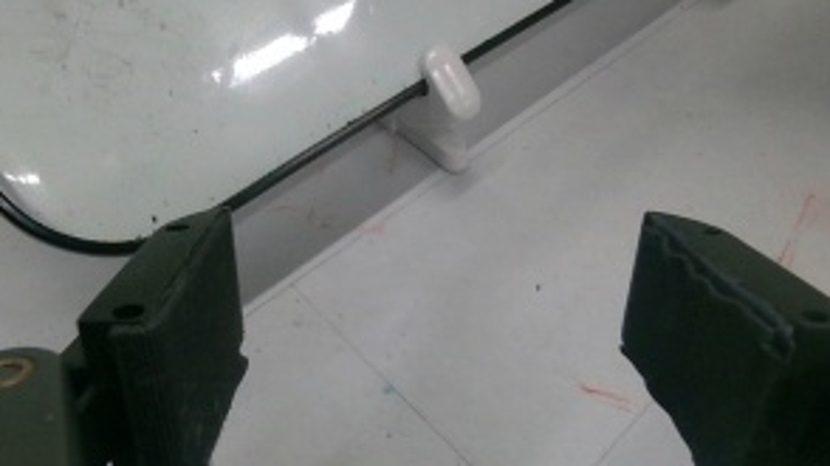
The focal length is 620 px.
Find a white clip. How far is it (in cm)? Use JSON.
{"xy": [424, 122], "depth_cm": 19.1}
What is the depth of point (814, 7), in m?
0.26
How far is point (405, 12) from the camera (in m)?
0.17
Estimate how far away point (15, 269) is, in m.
0.17
